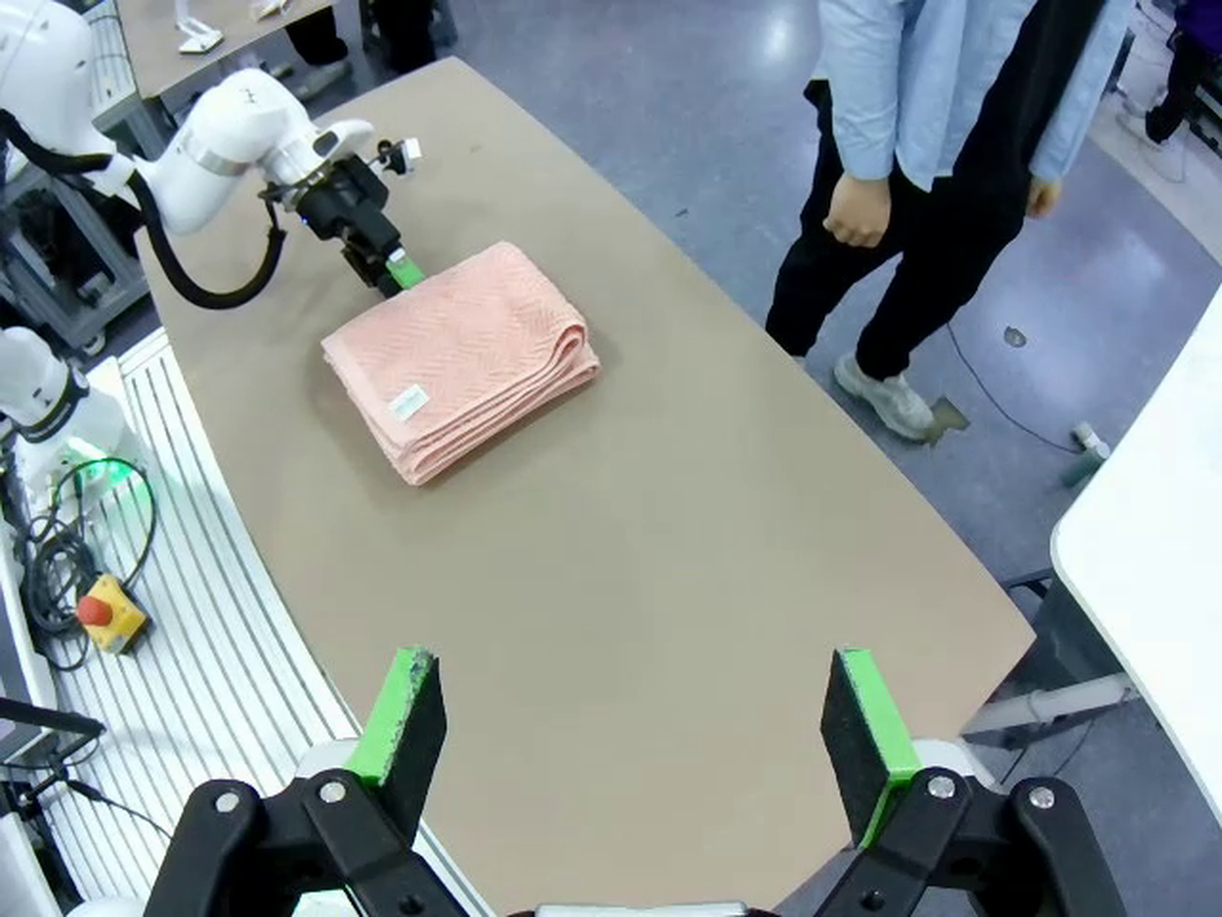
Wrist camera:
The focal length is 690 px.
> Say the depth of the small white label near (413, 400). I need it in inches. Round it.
26 inches
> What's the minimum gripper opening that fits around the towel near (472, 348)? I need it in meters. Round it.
0.24 meters
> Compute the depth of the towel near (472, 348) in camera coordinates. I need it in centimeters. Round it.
69 centimeters
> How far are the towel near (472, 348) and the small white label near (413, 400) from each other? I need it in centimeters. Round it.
8 centimeters
